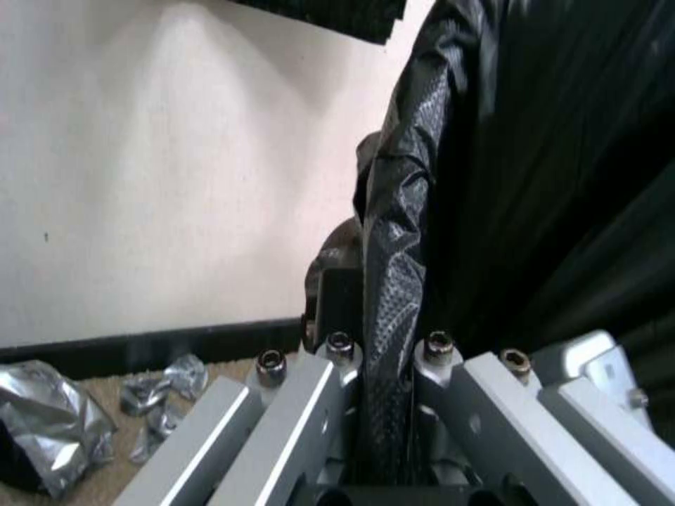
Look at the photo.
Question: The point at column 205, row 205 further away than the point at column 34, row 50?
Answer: yes

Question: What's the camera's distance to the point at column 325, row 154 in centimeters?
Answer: 44.9 cm

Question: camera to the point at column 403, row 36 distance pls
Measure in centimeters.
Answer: 41.8 cm

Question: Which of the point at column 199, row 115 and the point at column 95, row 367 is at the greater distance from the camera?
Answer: the point at column 95, row 367

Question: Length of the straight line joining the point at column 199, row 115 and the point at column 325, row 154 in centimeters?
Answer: 15.5 cm

